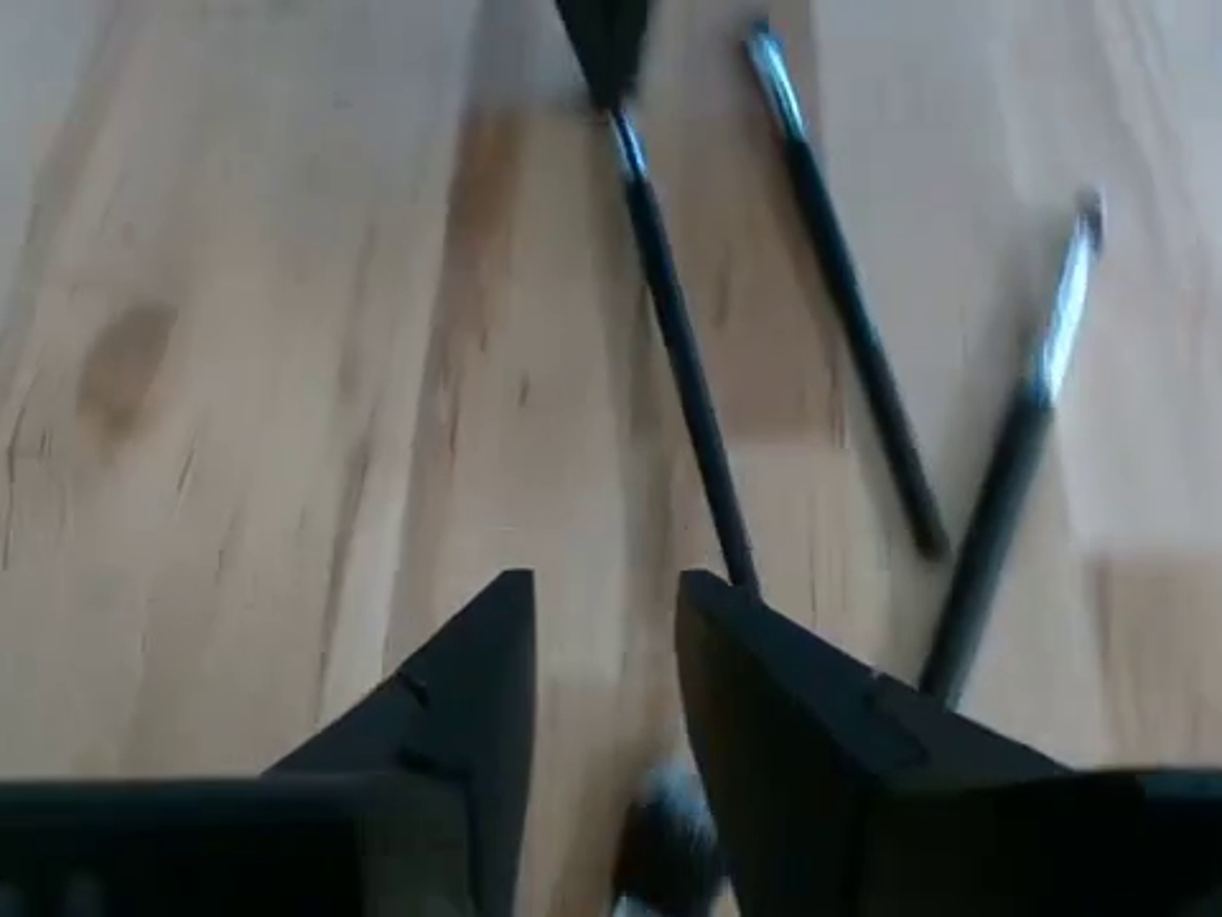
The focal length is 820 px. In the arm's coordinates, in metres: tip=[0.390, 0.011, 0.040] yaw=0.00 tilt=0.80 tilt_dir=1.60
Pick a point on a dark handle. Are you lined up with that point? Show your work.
Dark handle: at (1019, 447)
Spot straight below the gripper: (605, 666)
Offset right in the picture ≈ 0.083 m
Offset up in the picture ≈ 0.041 m
Picture right, in the arm's axes = (cos(yaw), sin(yaw)) = (cos(0.00), sin(0.00)) = (1.000, 0.000)
Picture up, in the arm's axes = (-sin(yaw), cos(yaw)) = (0.000, 1.000)
Move = offset right × picture right + offset up × picture up = 0.083 × (1.000, 0.000) + 0.041 × (0.000, 1.000) = (0.083, 0.041) m
New position = tip + move = (0.390, 0.011) + (0.083, 0.041) = (0.473, 0.052) m
Distance to move = √(0.083² + 0.041²) = 0.093 m
Lined up (within 0.02 m)? 0.093 ≥ 0.02, so no
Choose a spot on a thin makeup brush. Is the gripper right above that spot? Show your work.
Thin makeup brush: at (607, 47)
Spot straight below the gripper: (605, 666)
Offset right in the picture ≈ 0.004 m
Offset up in the picture ≈ 0.135 m
Picture right, in the arm's axes = (cos(yaw), sin(yaw)) = (cos(0.00), sin(0.00)) = (1.000, 0.000)
Picture up, in the arm's axes = (-sin(yaw), cos(yaw)) = (0.000, 1.000)
Move = offset right × picture right + offset up × picture up = 0.004 × (1.000, 0.000) + 0.135 × (0.000, 1.000) = (0.004, 0.135) m
New position = tip + move = (0.390, 0.011) + (0.004, 0.135) = (0.394, 0.146) m
Distance to move = √(0.004² + 0.135²) = 0.135 m
Lined up (within 0.02 m)? 0.135 ≥ 0.02, so no
